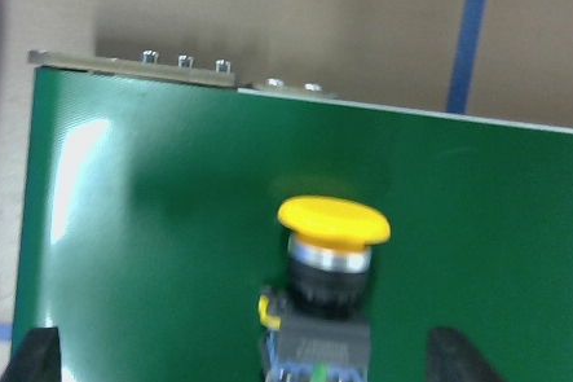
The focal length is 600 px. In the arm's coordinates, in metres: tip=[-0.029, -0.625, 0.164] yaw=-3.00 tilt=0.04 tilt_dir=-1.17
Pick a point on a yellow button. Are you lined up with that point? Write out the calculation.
Yellow button: at (335, 224)
Going straight down, the gripper lands at: (235, 249)
Offset right in the picture: about 0.039 m
Offset up in the picture: about 0.013 m
Picture right, in the arm's axes = (cos(yaw), sin(yaw)) = (cos(-3.00), sin(-3.00)) = (-0.990, -0.141)
Picture up, in the arm's axes = (-sin(yaw), cos(yaw)) = (0.141, -0.990)
Move = offset right * picture right + offset up * picture up = 0.039 * (-0.990, -0.141) + 0.013 * (0.141, -0.990) = (-0.037, -0.018) m
Target = tip + move = (-0.029, -0.625) + (-0.037, -0.018) = (-0.066, -0.643) m
Distance to move = sqrt((-0.037)^2 + (-0.018)^2) = 0.041 m
Lined up (within 0.02 m)? 0.041 >= 0.02, so no
